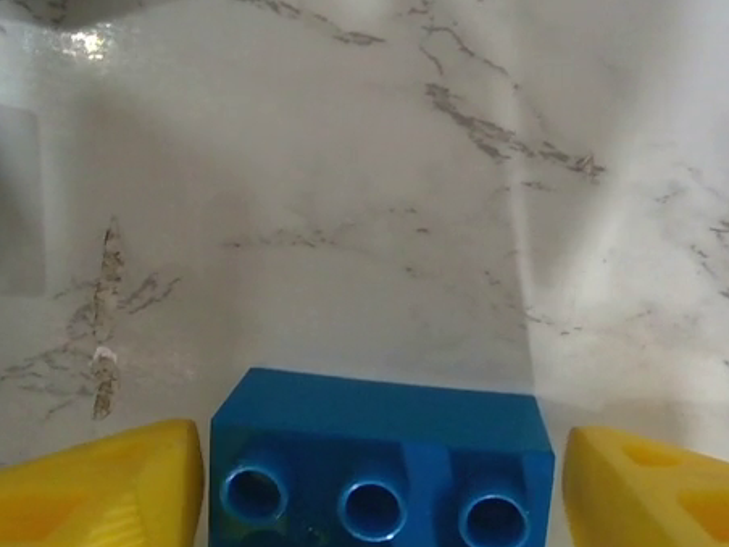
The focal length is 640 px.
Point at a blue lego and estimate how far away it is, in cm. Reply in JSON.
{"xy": [354, 488], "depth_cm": 8.0}
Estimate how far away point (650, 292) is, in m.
0.099
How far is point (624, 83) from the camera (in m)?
0.094
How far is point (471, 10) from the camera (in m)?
0.095
